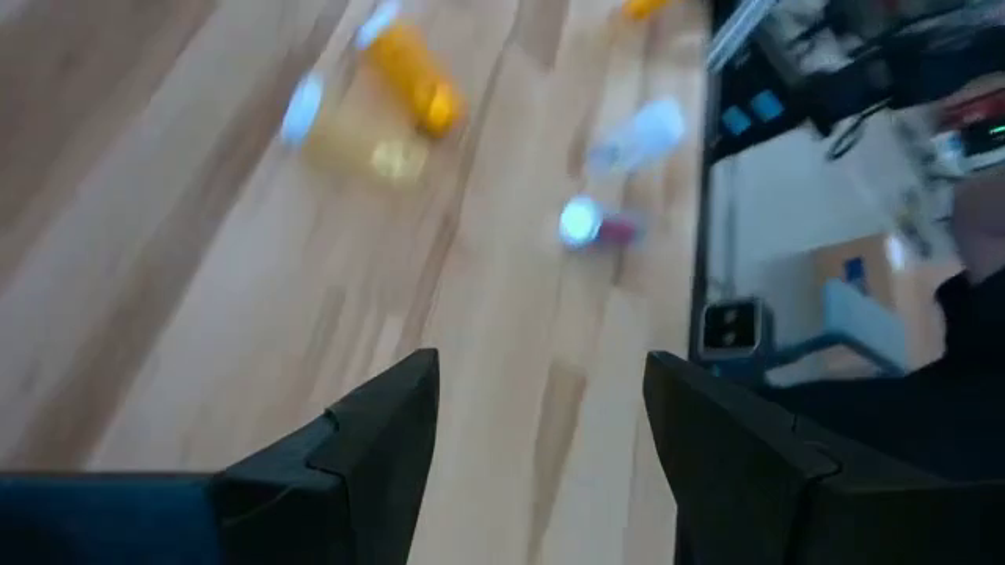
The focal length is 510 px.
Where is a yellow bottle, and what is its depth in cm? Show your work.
Position in the image: (388, 40)
Edge pixels: (392, 86), (431, 54)
Size in pixels = √((431 - 392)² + (86 - 54)²) = 50 px
Actual size ≈ 2.6 cm
Depth = focal length · actual size / size in pixels = 510 · 2.6 / 50 = 26.5 cm
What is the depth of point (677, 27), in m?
0.502
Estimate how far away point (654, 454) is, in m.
0.342
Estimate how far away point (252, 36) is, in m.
0.226
